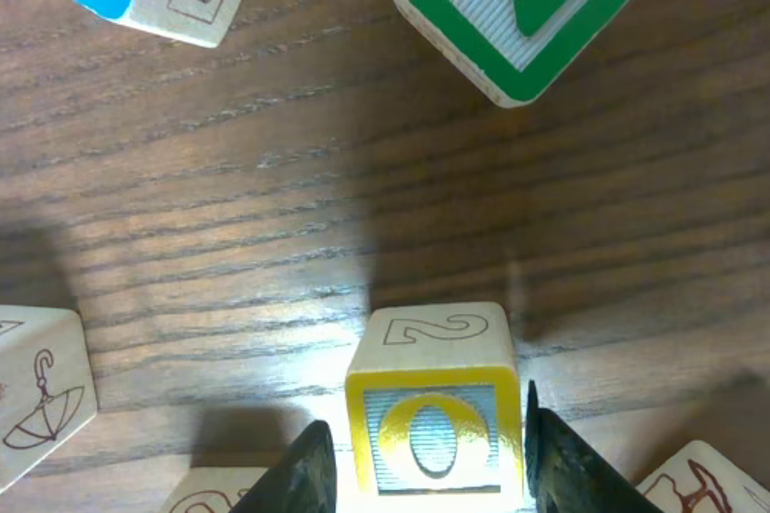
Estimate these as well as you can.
> From the camera's perspective, is 'to the right of the cube at pixel <433, 387>' a wrong description of where the block at pixel <13, 379> is?
Yes.
> Is it wrong to say the cube at pixel <433, 387> isn't to the right of the block at pixel <13, 379>?
Yes.
